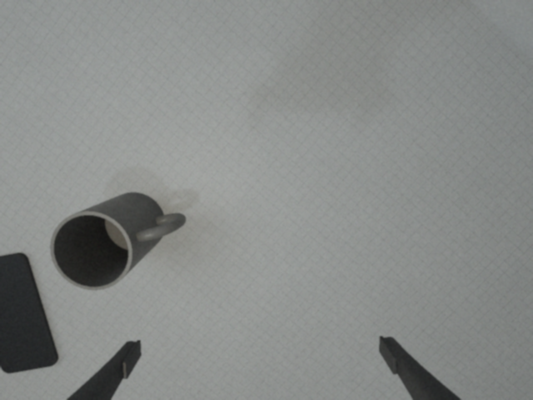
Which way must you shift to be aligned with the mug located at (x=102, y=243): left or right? left
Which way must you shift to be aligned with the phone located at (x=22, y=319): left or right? left
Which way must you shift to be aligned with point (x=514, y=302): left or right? right
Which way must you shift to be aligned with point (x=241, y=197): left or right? left
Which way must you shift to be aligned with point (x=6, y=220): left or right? left
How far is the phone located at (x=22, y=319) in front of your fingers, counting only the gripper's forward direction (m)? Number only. 0.297
